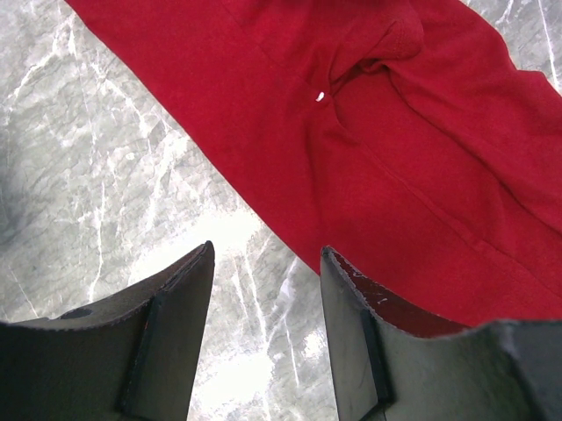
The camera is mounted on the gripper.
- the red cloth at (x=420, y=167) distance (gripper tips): 19.6cm.
